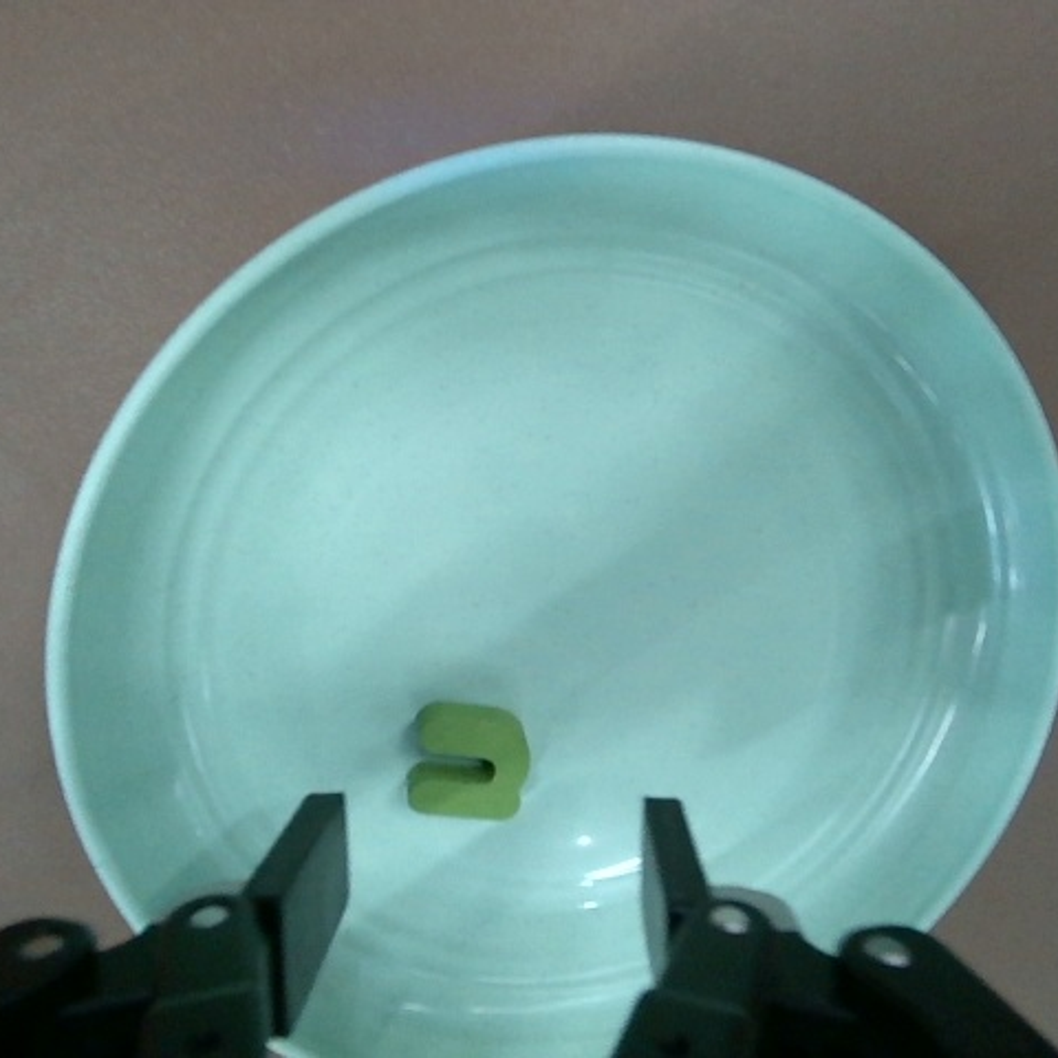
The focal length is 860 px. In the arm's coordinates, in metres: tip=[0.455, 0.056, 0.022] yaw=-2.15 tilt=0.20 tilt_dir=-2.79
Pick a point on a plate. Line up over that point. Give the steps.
Plate: pixel (609, 439)
Spot straight below the gripper: (488, 790)
Offset right in the image ≈ 0.026 m
Offset up in the image ≈ 0.075 m
Image right, in the arm's axes = (cos(yaw), sin(yaw)) = (cos(-2.15), sin(-2.15)) = (-0.547, -0.837)
Image up, in the arm's axes = (-sin(yaw), cos(yaw)) = (0.837, -0.547)
Move = offset right * image right + offset up * image up = 0.026 * (-0.547, -0.837) + 0.075 * (0.837, -0.547) = (0.049, -0.063) m
Goal = tip + move = (0.455, 0.056) + (0.049, -0.063) = (0.504, -0.007) m
Length of the move = sqrt(0.049^2 + (-0.063)^2) = 0.080 m
Lined up to begin with (within 0.02 m)? 0.080 >= 0.02, so no
